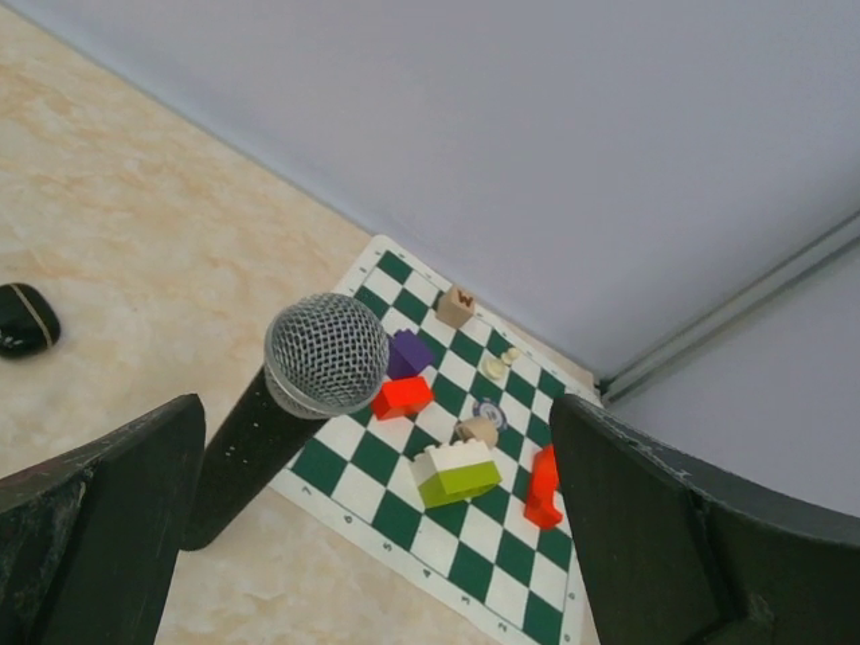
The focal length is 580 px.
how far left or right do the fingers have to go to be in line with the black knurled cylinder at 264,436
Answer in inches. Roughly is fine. left: 2 in
